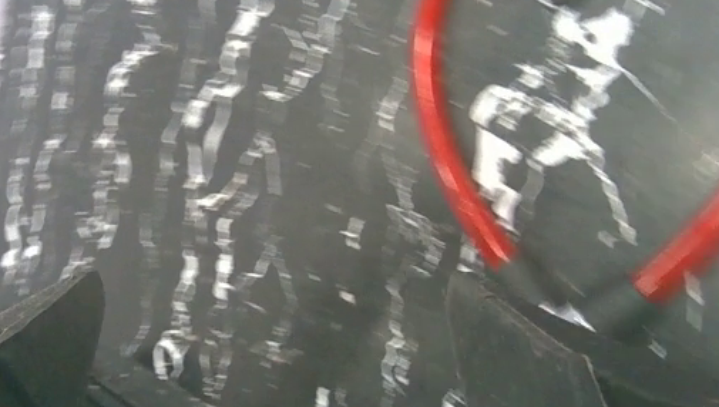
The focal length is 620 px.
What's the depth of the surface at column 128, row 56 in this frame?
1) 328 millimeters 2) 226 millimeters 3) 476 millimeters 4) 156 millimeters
3) 476 millimeters
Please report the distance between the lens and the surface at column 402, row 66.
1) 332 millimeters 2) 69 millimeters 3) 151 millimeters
1) 332 millimeters
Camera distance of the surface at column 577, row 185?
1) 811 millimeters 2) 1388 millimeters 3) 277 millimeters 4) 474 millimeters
3) 277 millimeters
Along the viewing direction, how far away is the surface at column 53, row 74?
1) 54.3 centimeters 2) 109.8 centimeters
1) 54.3 centimeters
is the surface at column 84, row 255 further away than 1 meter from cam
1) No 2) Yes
1) No
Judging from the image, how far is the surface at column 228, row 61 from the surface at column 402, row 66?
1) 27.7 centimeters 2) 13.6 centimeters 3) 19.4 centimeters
2) 13.6 centimeters
